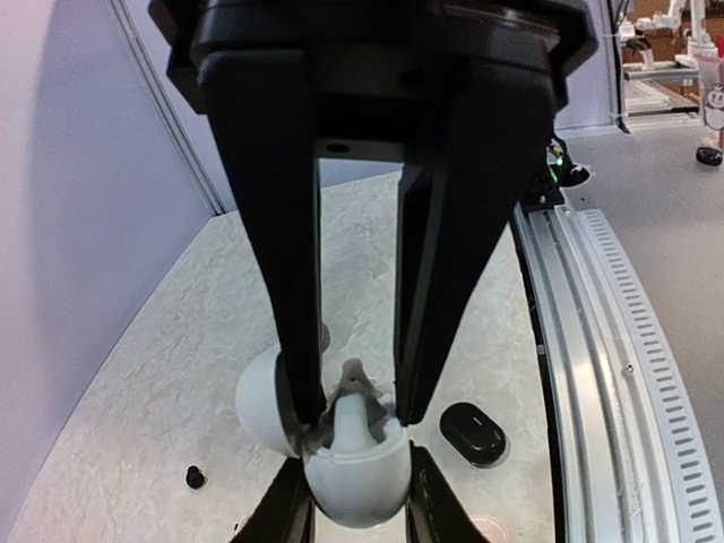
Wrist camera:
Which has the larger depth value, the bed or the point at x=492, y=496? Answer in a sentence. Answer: I don't see a bed.
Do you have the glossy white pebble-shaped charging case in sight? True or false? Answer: True
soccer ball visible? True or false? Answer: False
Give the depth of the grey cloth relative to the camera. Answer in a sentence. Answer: This image doesn't seem to have a grey cloth in it.
